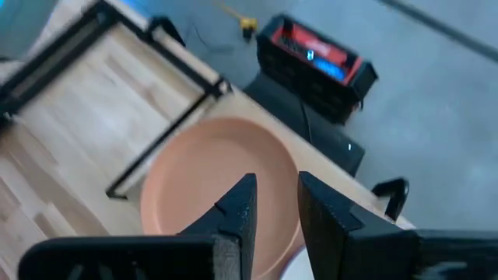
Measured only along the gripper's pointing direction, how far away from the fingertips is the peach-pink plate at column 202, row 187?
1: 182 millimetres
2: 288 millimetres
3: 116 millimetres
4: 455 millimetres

1

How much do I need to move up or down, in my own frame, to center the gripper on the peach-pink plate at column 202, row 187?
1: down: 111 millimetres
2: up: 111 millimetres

1

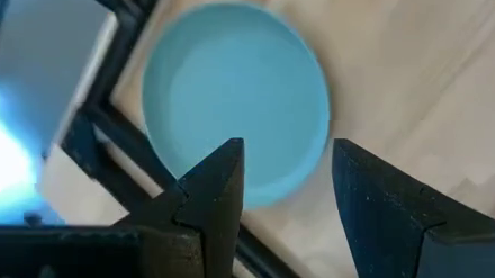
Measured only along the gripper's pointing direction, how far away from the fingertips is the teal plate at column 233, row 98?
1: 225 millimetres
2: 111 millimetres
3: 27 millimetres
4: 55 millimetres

1

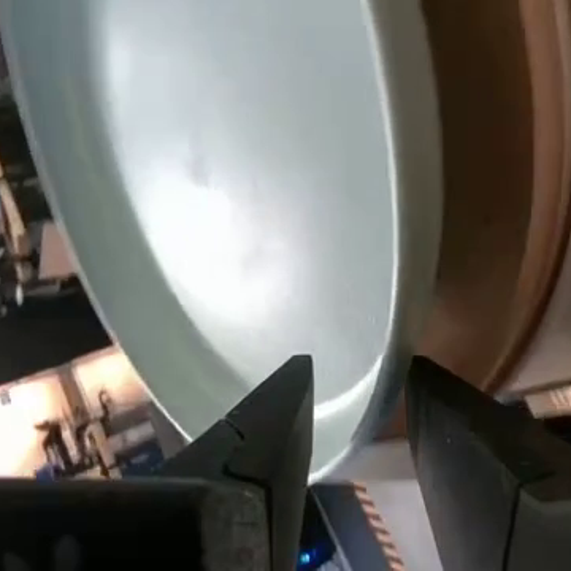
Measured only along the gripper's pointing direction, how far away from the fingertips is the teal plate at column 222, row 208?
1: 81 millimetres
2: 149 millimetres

1

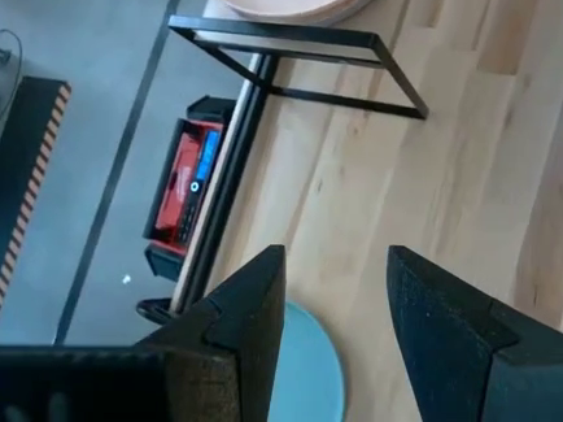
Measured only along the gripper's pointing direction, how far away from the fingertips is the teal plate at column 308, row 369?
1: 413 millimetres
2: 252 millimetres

2

